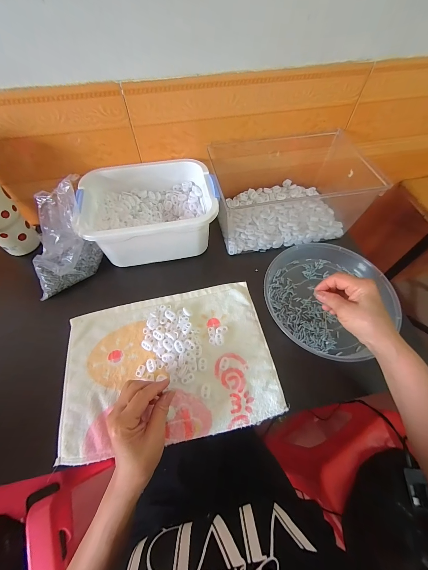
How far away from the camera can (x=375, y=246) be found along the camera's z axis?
1.033m

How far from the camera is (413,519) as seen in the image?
0.463 metres

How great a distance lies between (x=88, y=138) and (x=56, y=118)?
2.01 inches

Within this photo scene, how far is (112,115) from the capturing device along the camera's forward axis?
16.24 inches

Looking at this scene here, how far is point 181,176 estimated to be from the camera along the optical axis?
1.708ft

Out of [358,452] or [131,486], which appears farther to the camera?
[358,452]

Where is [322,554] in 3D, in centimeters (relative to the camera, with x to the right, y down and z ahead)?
(16.6, 41.2, 35.7)

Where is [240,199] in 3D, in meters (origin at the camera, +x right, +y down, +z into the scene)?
(0.066, -0.210, 0.577)

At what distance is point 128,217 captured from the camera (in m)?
0.468

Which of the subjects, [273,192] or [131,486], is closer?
[131,486]

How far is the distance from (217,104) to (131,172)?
0.701ft

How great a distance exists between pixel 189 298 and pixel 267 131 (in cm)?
38.4

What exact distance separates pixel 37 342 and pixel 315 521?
0.656 meters

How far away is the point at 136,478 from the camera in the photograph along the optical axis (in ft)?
0.916

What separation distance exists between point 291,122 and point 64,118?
0.431 m

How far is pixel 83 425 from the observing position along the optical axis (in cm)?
34.5

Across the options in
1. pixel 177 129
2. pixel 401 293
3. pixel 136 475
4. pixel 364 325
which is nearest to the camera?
pixel 136 475

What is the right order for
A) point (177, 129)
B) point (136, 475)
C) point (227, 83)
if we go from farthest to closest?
point (177, 129) > point (227, 83) > point (136, 475)

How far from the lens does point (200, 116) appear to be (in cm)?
44.3

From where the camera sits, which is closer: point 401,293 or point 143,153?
point 143,153

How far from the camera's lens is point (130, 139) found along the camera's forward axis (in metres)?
0.451

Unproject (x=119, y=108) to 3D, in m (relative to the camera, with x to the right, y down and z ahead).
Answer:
(-0.165, -0.307, 0.407)
